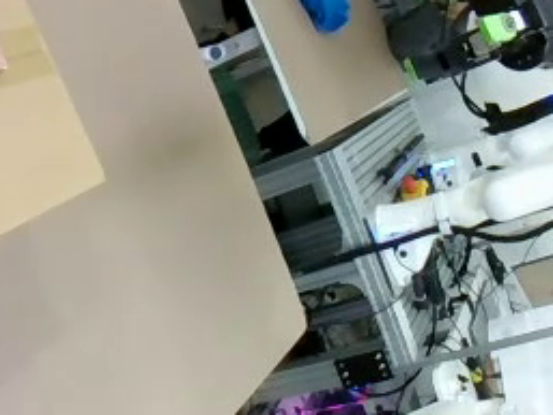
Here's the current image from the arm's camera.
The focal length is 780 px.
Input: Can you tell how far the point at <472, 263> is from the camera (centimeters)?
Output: ~253.0 centimeters
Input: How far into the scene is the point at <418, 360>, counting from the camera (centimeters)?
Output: ~196.4 centimeters
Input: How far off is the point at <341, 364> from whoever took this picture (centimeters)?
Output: ~206.1 centimeters
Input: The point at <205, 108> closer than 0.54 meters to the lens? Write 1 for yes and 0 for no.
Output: 0
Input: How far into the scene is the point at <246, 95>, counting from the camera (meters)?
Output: ~2.612 meters
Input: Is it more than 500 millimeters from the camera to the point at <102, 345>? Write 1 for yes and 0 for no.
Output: 1
